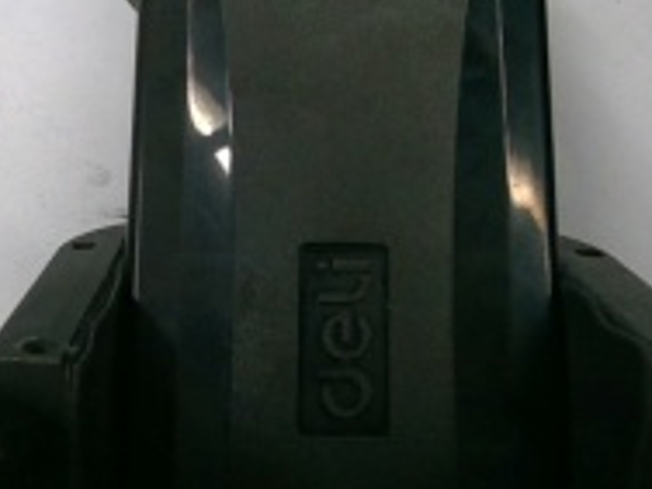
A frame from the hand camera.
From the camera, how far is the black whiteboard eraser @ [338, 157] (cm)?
The depth is 7.7 centimeters.
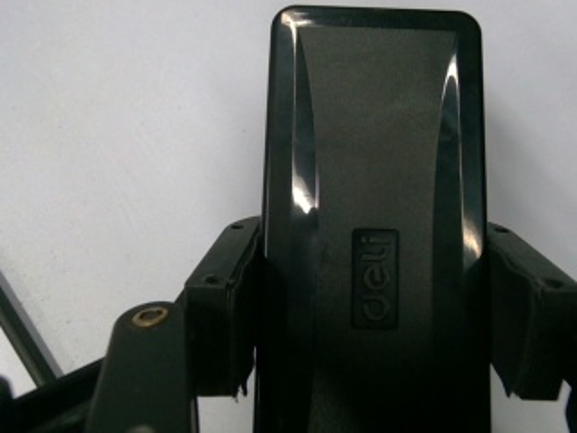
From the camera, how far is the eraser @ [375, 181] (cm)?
The depth is 7.4 centimeters.
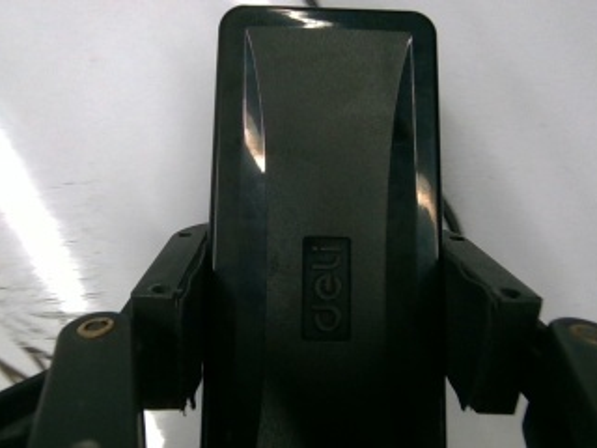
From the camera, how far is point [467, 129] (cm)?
The depth is 12.9 centimeters.
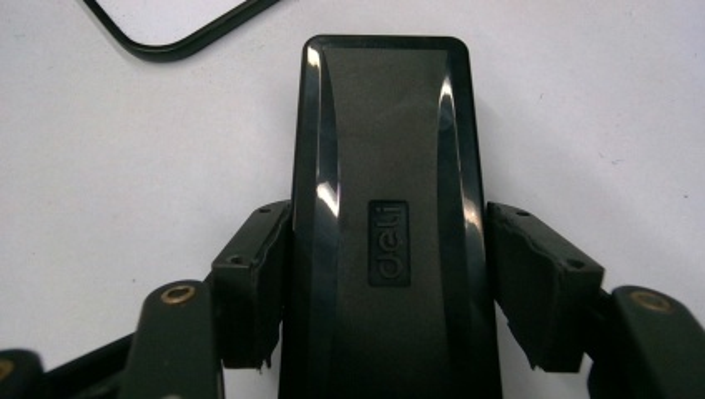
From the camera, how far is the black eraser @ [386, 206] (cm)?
The depth is 8.0 centimeters.
